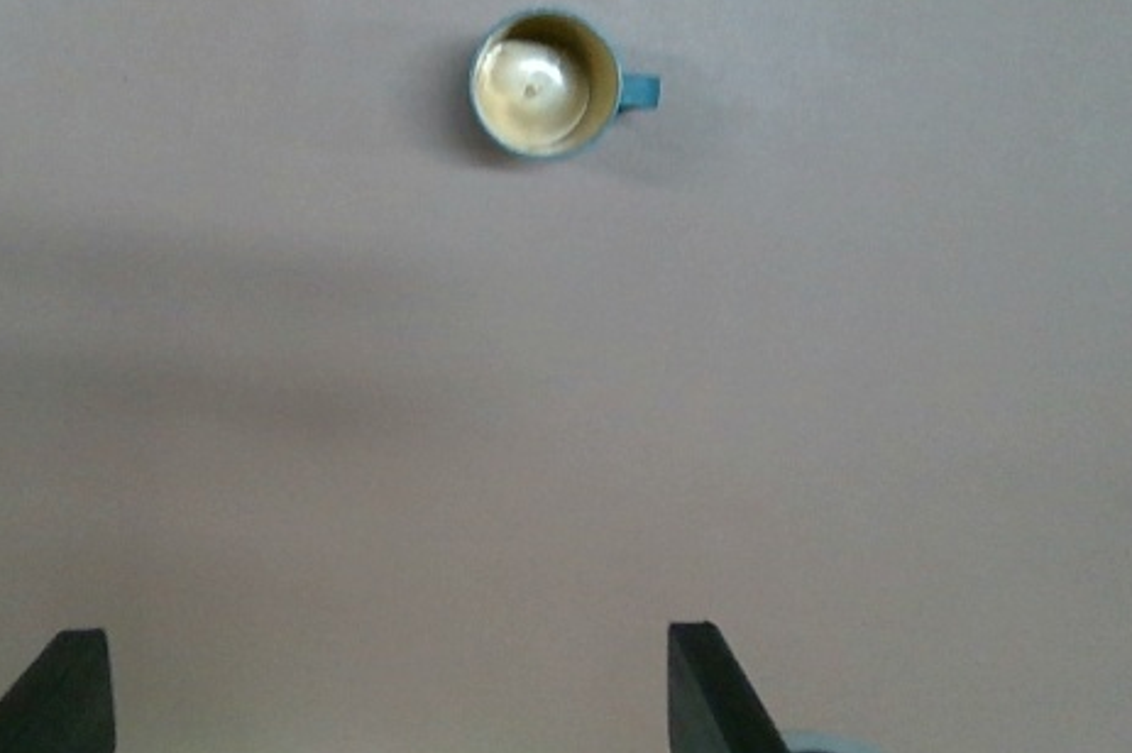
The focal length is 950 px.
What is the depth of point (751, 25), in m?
0.599
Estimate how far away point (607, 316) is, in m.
0.633
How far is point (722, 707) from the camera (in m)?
0.121
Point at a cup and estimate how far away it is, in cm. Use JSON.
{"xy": [551, 84], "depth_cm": 60.5}
